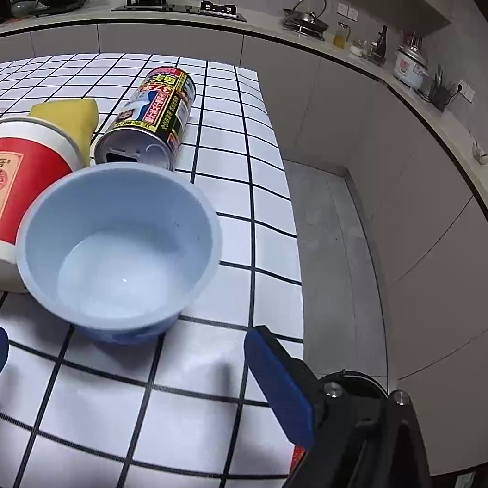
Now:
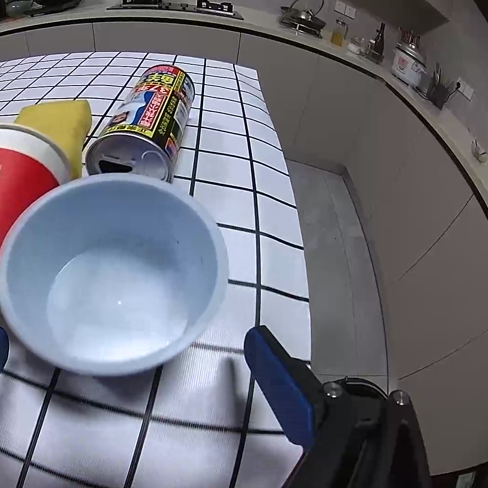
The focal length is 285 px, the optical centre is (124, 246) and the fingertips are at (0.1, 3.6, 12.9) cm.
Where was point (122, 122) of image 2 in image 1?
[128, 118]
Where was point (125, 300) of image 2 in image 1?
[129, 278]
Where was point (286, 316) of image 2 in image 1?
[280, 301]
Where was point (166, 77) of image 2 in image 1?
[168, 78]
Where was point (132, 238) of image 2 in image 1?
[138, 222]
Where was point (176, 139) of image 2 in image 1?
[178, 135]
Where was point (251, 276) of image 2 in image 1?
[246, 260]
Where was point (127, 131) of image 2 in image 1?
[133, 126]
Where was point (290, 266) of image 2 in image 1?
[283, 252]
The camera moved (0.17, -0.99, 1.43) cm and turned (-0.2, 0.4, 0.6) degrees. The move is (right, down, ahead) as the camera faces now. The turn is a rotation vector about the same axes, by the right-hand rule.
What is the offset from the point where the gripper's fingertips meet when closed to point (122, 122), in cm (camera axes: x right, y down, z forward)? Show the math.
In image 1: (128, 118)
Lens distortion: small
With the camera's turn undone = (128, 118) rotated by (0.2, -0.4, -0.6) degrees = (125, 117)
Parallax in y = 117 − 122 = -5 px, too small to triangulate
Estimated depth ≈ 15.6 cm
Right of the camera ≈ -0.1 cm
Down from the camera ≈ -7.2 cm
From the fingertips = (right, down, depth) − fingertips = (-0.1, -7.2, 15.6) − (0.1, 3.6, 12.9) = (-0.2, -10.8, 2.7) cm
Between the fingers? no
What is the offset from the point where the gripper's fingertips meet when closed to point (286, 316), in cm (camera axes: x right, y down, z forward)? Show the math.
In image 1: (280, 301)
Lens distortion: too large to triangulate
Estimated depth ≈ 13.5 cm
Right of the camera ≈ 8.9 cm
Down from the camera ≈ 3.8 cm
From the fingertips = (right, down, depth) − fingertips = (8.9, 3.8, 13.5) − (0.1, 3.6, 12.9) = (8.8, 0.2, 0.6) cm
Between the fingers? no
